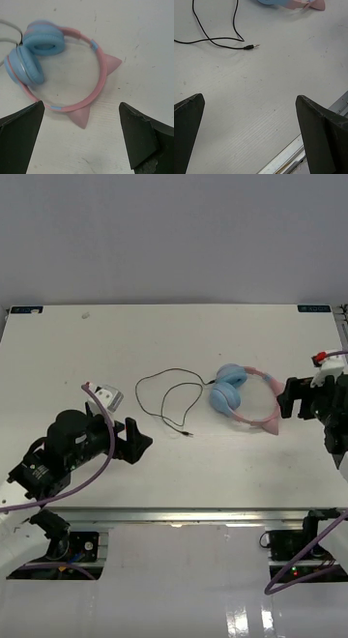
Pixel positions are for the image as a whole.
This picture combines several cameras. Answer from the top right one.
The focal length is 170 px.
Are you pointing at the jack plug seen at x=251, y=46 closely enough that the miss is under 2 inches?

No.

